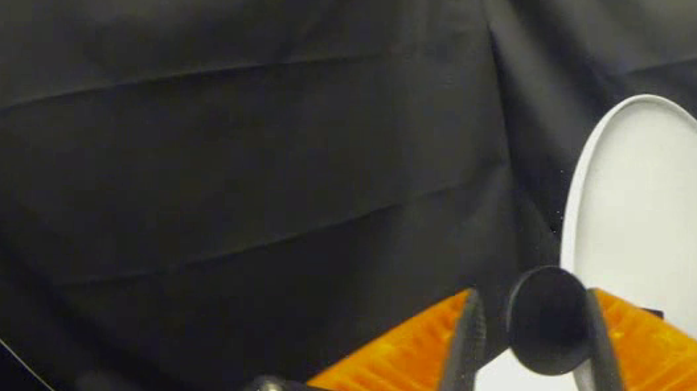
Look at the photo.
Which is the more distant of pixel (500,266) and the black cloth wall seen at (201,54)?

pixel (500,266)

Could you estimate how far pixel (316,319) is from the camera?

around 90.0 cm

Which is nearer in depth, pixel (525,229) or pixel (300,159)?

pixel (300,159)

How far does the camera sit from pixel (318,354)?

around 90.3 cm

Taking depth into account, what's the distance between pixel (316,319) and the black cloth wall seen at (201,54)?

around 62.9 cm

